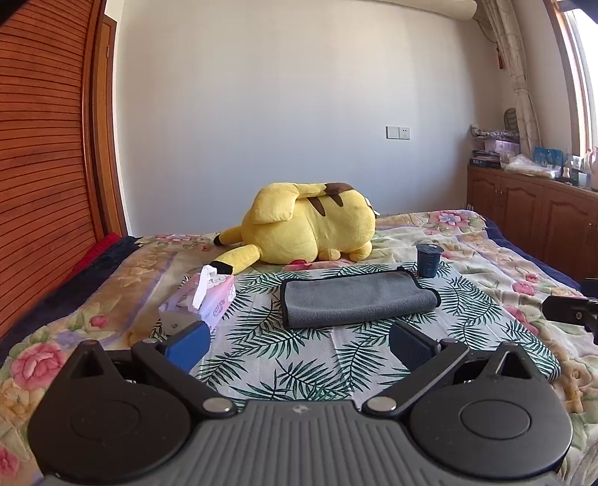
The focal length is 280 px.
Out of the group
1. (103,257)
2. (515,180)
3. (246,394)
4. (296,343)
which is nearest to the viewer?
(246,394)

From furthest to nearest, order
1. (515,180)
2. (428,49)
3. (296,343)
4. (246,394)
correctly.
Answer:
1. (428,49)
2. (515,180)
3. (296,343)
4. (246,394)

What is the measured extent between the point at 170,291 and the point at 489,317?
0.70m

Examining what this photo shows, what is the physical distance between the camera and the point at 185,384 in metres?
0.07

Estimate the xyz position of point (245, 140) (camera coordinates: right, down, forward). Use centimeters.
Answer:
(-35.7, -74.8, 160.9)

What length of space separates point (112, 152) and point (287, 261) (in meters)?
1.61

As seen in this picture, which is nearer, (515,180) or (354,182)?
(515,180)

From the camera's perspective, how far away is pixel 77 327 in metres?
0.41

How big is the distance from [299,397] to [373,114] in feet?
5.74

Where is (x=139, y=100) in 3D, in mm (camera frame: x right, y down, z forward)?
(-1112, -1086, 1423)

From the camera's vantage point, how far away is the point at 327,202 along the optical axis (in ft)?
2.56

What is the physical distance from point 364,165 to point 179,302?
157.4 centimetres

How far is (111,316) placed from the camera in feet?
1.60

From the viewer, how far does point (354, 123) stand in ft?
5.28

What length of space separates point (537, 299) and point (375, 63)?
1.69 m

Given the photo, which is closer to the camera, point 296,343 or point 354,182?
point 296,343

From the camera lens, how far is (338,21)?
1.33 m

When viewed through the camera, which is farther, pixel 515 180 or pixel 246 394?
pixel 515 180

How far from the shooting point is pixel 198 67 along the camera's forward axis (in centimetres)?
139.5

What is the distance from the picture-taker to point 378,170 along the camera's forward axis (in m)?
1.73

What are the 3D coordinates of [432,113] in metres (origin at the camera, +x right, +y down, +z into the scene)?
(0.904, -1.010, 1.587)

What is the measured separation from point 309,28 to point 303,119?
2.178ft

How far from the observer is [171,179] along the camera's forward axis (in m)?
1.66
